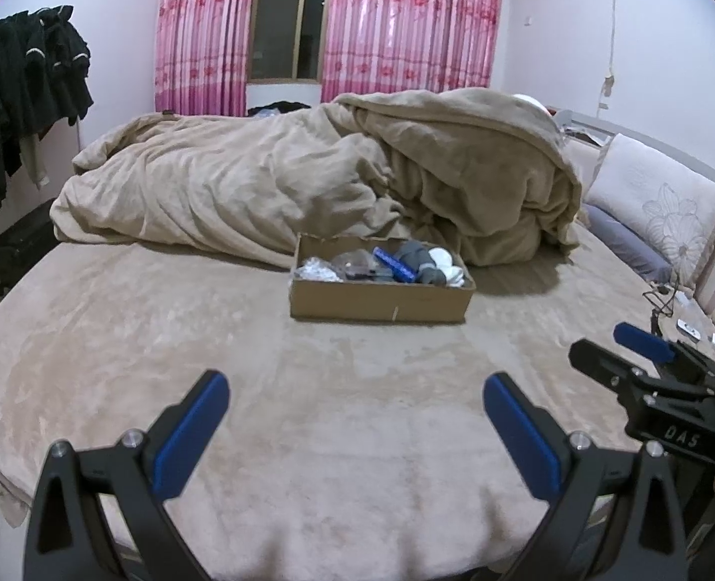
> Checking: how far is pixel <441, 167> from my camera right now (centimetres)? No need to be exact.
Close to 43 centimetres.
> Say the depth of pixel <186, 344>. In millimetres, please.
It's roughly 345 millimetres from the lens.
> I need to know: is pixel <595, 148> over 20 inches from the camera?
yes
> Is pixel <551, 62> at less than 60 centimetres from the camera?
no
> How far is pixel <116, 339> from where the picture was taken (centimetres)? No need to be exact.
The camera is 32 centimetres from pixel <116, 339>.
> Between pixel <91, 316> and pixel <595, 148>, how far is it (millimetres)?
I get 2023 millimetres.
